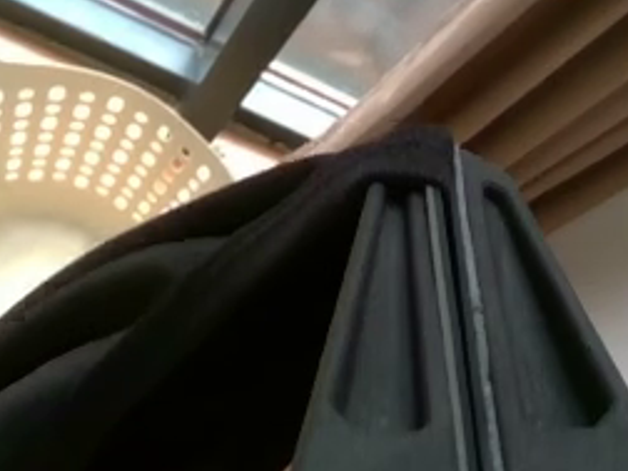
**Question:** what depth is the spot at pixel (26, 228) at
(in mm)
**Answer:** 1152 mm.

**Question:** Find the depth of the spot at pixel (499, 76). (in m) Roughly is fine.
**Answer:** 0.76 m.

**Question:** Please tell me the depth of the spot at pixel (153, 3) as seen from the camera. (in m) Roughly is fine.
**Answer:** 1.37 m.

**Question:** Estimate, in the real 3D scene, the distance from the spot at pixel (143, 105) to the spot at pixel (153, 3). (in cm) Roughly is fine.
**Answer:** 41 cm.

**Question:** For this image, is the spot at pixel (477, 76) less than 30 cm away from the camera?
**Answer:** Nope.

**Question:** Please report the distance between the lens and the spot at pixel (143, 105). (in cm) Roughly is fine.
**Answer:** 103 cm.

